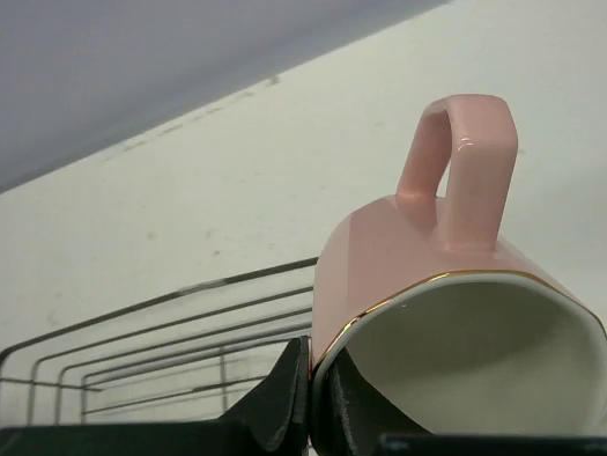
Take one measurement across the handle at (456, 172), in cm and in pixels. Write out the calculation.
Physical size ~ 3.6 cm
Edges: (440, 240), (475, 95)
Apparent size = sqrt((475 - 440)**2 + (240 - 95)**2) = 149 px
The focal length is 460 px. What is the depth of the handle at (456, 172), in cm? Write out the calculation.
Distance = focal length * physical size / apparent size = 460 * 3.6 / 149 = 11.1 cm
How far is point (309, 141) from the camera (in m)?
0.480
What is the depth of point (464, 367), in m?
0.161
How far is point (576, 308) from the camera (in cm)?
11.8
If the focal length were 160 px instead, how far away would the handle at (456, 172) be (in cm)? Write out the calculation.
Distance = focal length * physical size / apparent size = 160 * 3.6 / 149 = 3.9 cm
